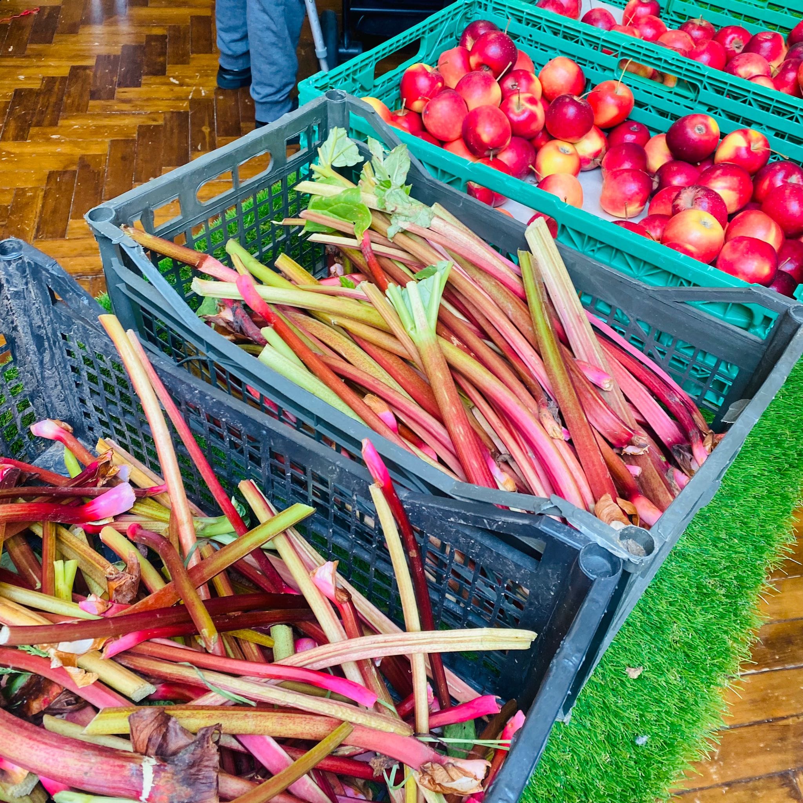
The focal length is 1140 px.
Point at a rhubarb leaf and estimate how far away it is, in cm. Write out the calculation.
Pixel: (341, 211)
Edges: (310, 209), (370, 211)
Size in the image = sqrt((370 - 310)**2 + (211 - 209)**2) = 60 px
True size ~ 6.7 cm
Distance from the camera = focal length * true size / size in the image = 1140 * 6.7 / 60 = 127.3 cm
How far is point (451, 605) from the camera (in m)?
1.093
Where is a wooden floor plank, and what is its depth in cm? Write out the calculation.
Pixel: (56, 205)
Edges: (47, 238), (65, 170)
Size in the image = sqrt((65 - 47)**2 + (238 - 170)**2) = 70 px
True size ~ 12.0 cm
Distance from the camera = focal length * true size / size in the image = 1140 * 12.0 / 70 = 195.4 cm
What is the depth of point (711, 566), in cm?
139.5
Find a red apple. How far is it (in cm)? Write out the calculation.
Pixel: (695, 233)
Edges: (669, 222), (722, 244)
Size in the image = sqrt((722 - 669)**2 + (244 - 222)**2) = 57 px
True size ~ 7.2 cm
Distance from the camera = focal length * true size / size in the image = 1140 * 7.2 / 57 = 144.0 cm
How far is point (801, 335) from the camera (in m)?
1.140
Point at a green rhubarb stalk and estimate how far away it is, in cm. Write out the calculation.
Pixel: (569, 398)
Edges: (519, 251), (610, 521)
Size in the image = sqrt((610 - 519)**2 + (521 - 251)**2) = 285 px
True size ~ 28.6 cm
Distance from the camera = focal length * true size / size in the image = 1140 * 28.6 / 285 = 114.4 cm
